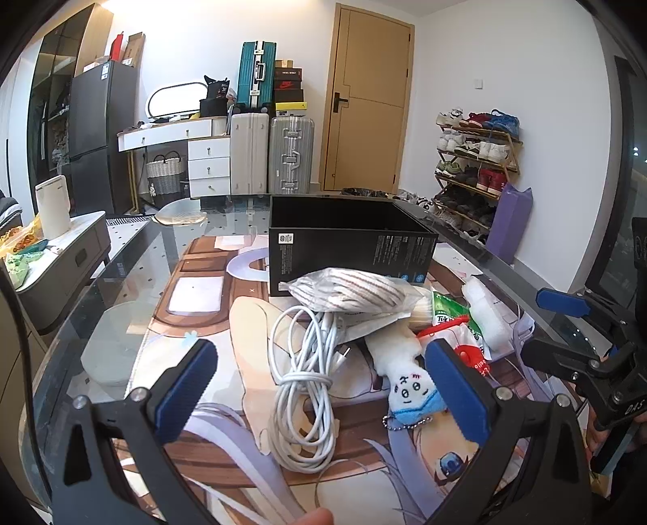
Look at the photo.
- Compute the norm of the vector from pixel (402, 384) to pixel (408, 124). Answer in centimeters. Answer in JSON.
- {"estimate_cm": 287.3}
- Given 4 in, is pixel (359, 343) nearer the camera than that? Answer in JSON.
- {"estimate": false}
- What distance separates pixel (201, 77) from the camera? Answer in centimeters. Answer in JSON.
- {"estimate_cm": 152.9}
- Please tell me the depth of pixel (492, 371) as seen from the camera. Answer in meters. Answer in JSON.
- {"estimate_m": 0.175}
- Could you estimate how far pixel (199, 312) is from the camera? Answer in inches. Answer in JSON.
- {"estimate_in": 8.4}
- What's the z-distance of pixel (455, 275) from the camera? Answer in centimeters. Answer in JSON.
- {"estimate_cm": 32.5}
